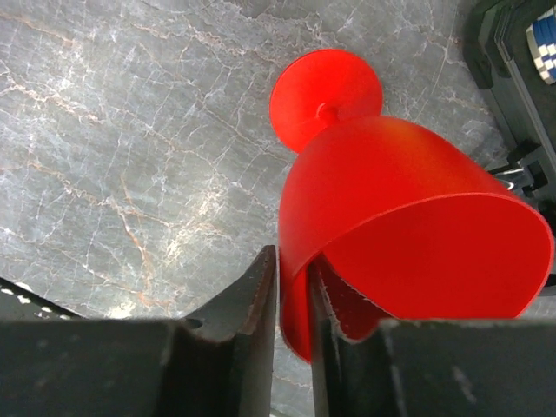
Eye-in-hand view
Between the spot at pixel (373, 360) and the spot at pixel (200, 95), the one more in the foreground is the spot at pixel (373, 360).
The spot at pixel (332, 41) sits 24.1 cm from the camera.
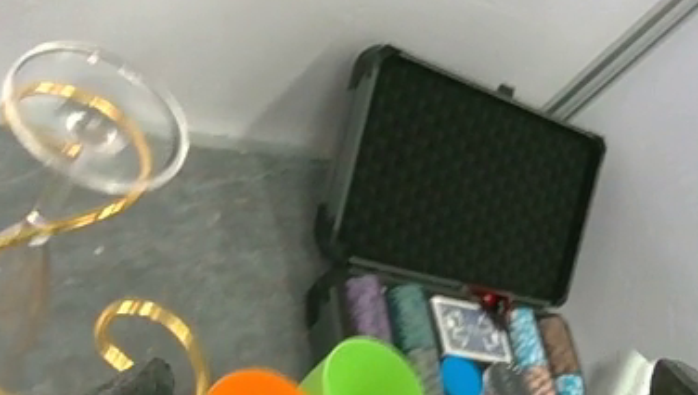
Between the spot at pixel (572, 297) and the spot at pixel (145, 260), the one more in the foreground is the spot at pixel (145, 260).
The spot at pixel (671, 232) sits 90.4 cm from the camera.
